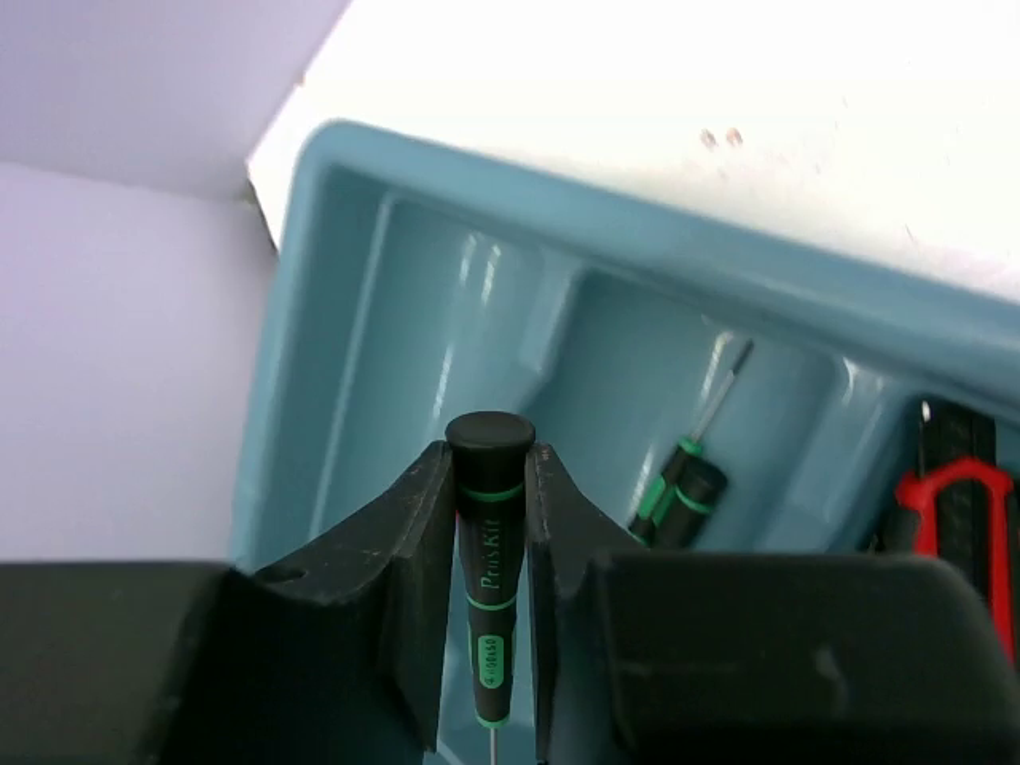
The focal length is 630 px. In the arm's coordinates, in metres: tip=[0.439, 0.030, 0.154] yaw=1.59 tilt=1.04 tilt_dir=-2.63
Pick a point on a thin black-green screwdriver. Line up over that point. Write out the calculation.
Thin black-green screwdriver: pixel (486, 558)
Going straight down, the gripper lands at: (713, 422)
Error right in the image ≈ 0.005 m, after correcting for the viewing angle (in raw pixels, the point is left of the landing spot)
Error up in the image ≈ -0.022 m
Image right, in the arm's axes = (cos(yaw), sin(yaw)) = (cos(1.59), sin(1.59)) = (-0.019, 1.000)
Image up, in the arm's axes = (-sin(yaw), cos(yaw)) = (-1.000, -0.019)
Move = error right × image right + error up × image up = 0.005 × (-0.019, 1.000) + (-0.022) × (-1.000, -0.019) = (0.022, 0.005) m
Target = tip + move = (0.439, 0.030) + (0.022, 0.005) = (0.461, 0.035) m
Distance to move = √(0.022² + 0.005²) = 0.023 m
Already lined up (within 0.02 m)? 0.023 ≥ 0.02, so no
